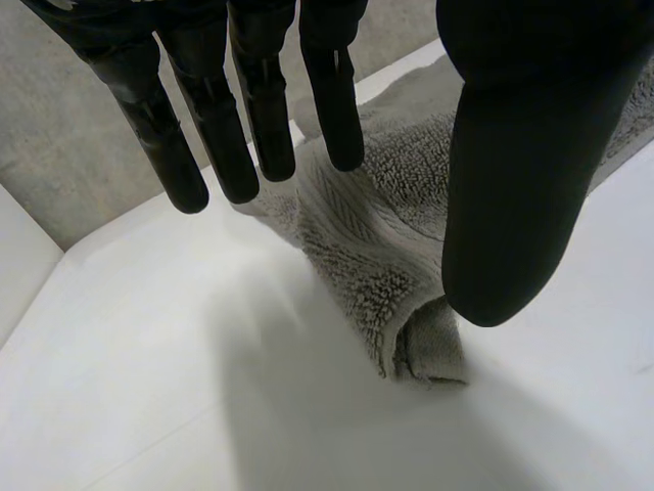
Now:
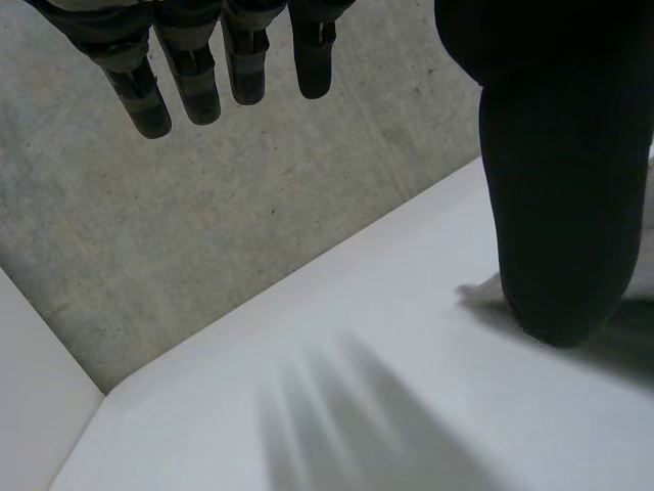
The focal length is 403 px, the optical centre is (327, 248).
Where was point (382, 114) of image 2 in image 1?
out of view
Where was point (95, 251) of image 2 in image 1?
[40, 106]
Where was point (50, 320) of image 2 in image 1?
out of view
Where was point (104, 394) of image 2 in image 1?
[63, 250]
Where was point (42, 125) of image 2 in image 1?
out of view
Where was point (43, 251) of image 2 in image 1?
out of view
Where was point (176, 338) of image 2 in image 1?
[131, 201]
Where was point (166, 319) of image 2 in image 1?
[120, 183]
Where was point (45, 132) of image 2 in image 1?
out of view
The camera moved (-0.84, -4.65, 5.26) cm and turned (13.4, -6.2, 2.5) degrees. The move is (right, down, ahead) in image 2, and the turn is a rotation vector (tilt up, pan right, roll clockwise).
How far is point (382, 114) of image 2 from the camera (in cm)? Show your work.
Match in image 1: out of view, so can't triangulate
Estimated depth ≈ 65.4 cm
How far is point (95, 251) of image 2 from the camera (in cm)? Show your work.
Match in image 1: (40, 106)
Lens distortion: small
Without the rotation = (40, 106) rotated by (-13.4, 6.2, -2.5) degrees = (109, 221)
Shift in y = 221 - 251 = -30 px
Pixels from centre = 221 - 248 = -27 px
Depth = (focal length × move down - pixels from centre × move ahead) / shift = (403 × (-4.65) - (-27) × 5.26) / (-30) = (-1873.95 - (-142.02)) / (-30) = -1731.93 / (-30) = 57.7 cm
